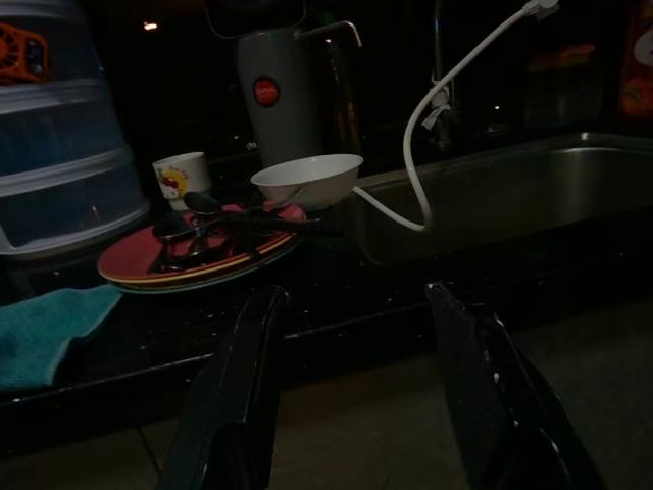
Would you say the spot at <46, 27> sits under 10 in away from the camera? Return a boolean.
False

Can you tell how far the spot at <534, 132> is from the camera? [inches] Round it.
Approx. 32 in.

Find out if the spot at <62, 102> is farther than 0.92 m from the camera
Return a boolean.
False

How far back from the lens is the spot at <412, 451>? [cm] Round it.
Approx. 40 cm.

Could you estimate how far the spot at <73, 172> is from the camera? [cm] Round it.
Approx. 58 cm.

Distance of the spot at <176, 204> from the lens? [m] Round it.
Approx. 0.69 m.

